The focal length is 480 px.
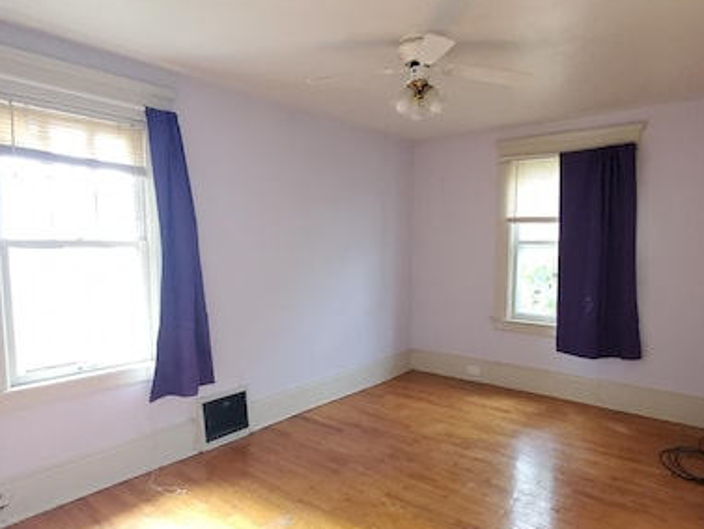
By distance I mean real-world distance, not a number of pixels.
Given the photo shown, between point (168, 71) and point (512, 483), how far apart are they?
3254mm

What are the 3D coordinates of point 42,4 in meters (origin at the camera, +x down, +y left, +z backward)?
(-1.16, 1.37, -2.19)

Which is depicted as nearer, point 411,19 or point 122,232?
point 411,19

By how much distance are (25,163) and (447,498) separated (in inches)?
112

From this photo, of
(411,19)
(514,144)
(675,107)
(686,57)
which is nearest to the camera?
(411,19)

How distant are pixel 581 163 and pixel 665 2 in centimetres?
196

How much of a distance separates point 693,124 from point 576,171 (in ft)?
2.80

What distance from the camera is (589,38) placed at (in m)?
2.39

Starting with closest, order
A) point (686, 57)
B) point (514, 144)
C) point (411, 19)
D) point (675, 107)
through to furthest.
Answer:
point (411, 19) → point (686, 57) → point (675, 107) → point (514, 144)

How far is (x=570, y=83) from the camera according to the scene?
307 centimetres

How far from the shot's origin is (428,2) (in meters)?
2.06

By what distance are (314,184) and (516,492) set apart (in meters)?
2.69

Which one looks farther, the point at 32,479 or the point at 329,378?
the point at 329,378

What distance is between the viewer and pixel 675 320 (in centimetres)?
361

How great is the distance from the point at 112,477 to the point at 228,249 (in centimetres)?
156

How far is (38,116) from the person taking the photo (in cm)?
255

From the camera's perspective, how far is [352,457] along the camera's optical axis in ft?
10.4

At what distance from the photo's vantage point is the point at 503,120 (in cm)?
409

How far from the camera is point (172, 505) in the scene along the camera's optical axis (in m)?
2.65

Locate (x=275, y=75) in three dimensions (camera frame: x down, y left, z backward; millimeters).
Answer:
(-1195, 477, -3054)

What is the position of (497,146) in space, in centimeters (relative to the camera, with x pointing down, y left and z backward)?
(-110, -137, -443)

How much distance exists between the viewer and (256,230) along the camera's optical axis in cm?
362

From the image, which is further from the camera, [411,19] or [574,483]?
[574,483]
